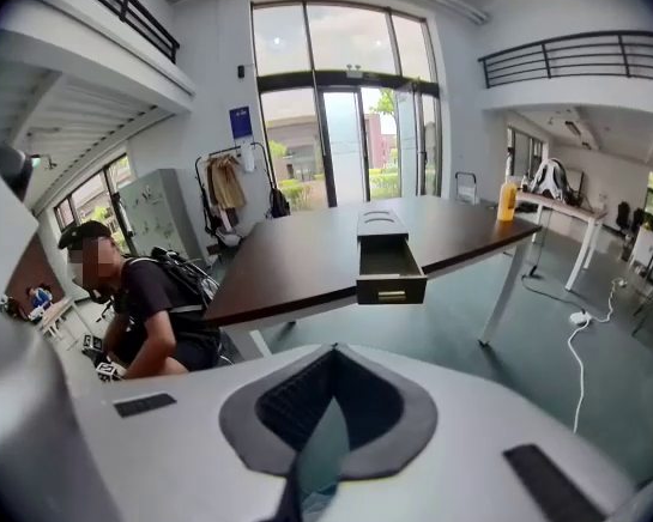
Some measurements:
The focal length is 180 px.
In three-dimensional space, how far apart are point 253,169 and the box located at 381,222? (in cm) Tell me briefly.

About 261 cm.

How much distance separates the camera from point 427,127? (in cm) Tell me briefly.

Roughly 289 cm.

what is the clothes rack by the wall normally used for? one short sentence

it's used for hanging up clothes.

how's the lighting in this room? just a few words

bright daylight from big windows

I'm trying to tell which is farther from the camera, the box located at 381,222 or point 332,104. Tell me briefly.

Point 332,104.

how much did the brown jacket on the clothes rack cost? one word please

unknown

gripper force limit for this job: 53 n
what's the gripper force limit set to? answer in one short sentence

the gripper force limit is 53 n.

